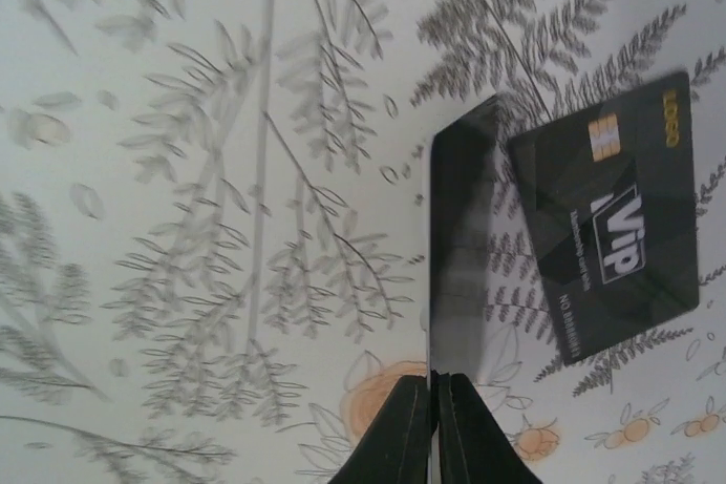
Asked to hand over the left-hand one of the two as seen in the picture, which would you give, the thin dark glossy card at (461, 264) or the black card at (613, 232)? the thin dark glossy card
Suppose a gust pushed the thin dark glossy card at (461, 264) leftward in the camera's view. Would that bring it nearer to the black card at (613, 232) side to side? no
